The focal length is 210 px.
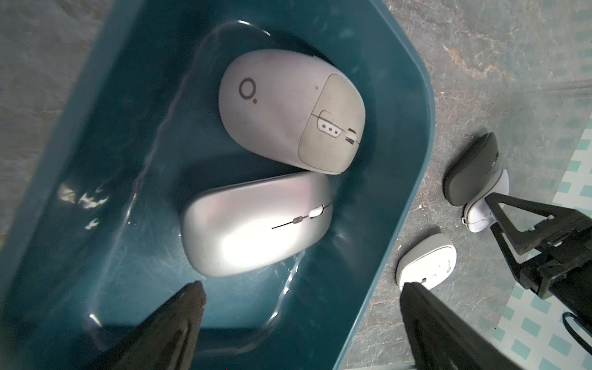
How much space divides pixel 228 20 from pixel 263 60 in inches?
1.33

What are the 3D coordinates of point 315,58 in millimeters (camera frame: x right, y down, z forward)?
(10, -67, 122)

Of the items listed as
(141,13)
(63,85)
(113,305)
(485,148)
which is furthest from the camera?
(485,148)

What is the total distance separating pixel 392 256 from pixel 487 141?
0.627 ft

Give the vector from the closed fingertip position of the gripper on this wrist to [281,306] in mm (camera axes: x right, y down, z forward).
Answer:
(-16, 55, 88)

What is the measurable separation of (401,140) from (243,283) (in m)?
0.158

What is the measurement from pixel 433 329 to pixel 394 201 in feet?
0.277

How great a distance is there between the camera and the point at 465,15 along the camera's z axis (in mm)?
226

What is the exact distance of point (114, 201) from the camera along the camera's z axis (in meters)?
0.111

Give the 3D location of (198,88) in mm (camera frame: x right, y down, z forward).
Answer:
(-60, -51, 124)

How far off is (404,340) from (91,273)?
38.5 centimetres

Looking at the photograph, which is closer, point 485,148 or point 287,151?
point 287,151

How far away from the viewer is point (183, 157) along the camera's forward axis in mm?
128

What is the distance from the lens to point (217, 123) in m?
0.133

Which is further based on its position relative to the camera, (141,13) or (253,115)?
(253,115)

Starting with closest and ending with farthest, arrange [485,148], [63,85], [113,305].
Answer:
[63,85] < [113,305] < [485,148]

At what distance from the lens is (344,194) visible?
0.601 ft

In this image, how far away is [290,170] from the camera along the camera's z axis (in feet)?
0.538

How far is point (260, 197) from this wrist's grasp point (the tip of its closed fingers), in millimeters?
61

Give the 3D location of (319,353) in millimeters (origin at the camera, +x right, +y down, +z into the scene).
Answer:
(15, 116, 147)

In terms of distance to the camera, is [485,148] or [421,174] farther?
[485,148]

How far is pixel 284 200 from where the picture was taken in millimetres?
141

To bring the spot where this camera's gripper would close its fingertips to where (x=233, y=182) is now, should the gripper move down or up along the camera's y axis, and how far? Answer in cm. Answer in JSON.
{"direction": "up", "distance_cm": 4.9}

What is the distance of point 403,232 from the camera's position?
0.847 feet

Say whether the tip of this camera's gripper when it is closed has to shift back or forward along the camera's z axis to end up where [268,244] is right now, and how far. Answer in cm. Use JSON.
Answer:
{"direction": "forward", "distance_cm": 4.4}

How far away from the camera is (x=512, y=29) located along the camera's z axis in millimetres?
275

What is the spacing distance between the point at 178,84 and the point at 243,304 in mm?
156
